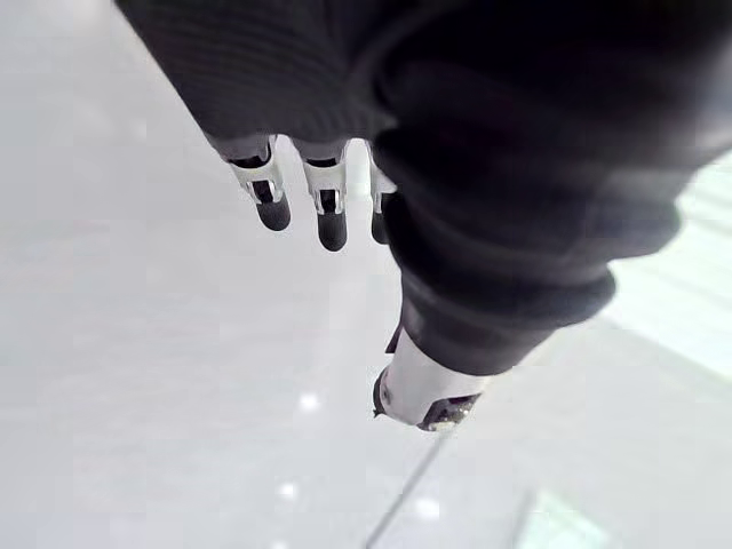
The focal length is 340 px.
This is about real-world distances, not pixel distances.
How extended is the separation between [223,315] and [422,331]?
2.104ft

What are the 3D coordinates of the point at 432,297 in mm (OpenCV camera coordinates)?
(14, 3, 81)

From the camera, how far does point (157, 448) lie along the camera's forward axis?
0.563 metres

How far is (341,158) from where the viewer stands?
0.521 ft

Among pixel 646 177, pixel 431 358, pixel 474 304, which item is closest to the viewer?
pixel 646 177

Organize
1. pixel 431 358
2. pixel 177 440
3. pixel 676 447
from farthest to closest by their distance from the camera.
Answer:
1. pixel 676 447
2. pixel 177 440
3. pixel 431 358

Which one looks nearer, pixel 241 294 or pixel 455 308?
pixel 455 308

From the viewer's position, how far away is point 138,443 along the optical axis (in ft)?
1.807

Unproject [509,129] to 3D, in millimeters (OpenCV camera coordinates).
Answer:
(19, -22, 48)

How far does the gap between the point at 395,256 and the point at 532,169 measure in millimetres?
38

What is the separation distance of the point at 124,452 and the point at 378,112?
0.681 m

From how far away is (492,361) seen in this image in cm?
12.9

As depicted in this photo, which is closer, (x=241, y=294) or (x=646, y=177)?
(x=646, y=177)

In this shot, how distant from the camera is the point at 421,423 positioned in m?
0.203

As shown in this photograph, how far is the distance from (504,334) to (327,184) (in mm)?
117

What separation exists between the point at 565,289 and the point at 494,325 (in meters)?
0.017

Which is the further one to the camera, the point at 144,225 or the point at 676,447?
the point at 676,447

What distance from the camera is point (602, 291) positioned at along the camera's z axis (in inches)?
3.14

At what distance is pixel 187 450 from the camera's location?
0.586 meters

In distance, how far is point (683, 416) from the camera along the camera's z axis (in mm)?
913

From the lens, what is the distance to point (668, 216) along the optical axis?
6.0cm

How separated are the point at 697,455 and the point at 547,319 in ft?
3.935

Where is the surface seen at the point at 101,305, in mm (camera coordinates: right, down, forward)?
(-435, 32, 551)
